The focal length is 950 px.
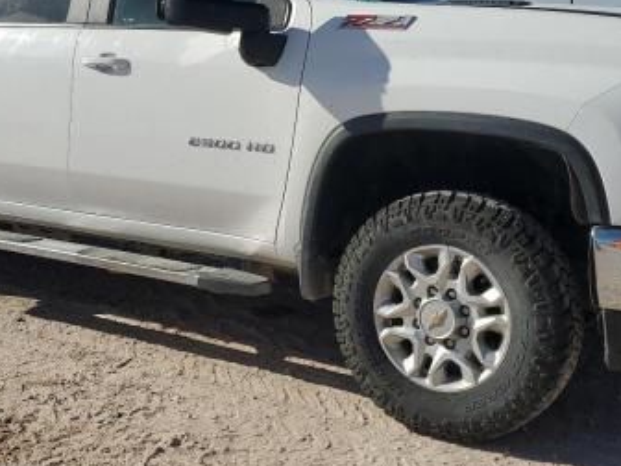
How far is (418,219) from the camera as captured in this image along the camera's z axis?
3444 mm

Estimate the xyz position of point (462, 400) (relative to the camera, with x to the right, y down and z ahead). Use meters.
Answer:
(0.53, 0.59, 3.42)

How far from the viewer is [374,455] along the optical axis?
3406 millimetres

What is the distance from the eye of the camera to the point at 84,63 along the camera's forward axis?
4.20 metres

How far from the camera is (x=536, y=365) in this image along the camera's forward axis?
3274mm

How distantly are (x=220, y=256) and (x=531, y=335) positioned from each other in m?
1.37

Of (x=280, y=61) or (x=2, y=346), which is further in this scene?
(x=2, y=346)

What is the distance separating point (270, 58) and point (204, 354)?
1487 mm

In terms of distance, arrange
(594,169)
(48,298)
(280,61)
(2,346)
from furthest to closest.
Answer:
1. (48,298)
2. (2,346)
3. (280,61)
4. (594,169)

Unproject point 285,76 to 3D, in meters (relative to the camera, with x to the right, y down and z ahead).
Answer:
(-0.10, -0.61, 3.68)

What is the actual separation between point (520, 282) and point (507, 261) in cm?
8

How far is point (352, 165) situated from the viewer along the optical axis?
12.2 feet

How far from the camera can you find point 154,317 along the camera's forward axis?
4.95m

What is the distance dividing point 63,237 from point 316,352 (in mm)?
1376

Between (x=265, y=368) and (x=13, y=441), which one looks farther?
(x=265, y=368)

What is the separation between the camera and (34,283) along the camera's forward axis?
18.4ft

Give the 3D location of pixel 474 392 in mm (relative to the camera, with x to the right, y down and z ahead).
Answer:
(570, 556, 3400)

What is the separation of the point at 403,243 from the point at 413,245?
0.03m

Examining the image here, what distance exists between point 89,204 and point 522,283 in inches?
80.9

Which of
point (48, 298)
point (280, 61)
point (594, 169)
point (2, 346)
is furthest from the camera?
point (48, 298)

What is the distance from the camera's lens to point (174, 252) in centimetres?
425

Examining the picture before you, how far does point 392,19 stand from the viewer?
3528 mm

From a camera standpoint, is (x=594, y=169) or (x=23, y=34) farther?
(x=23, y=34)
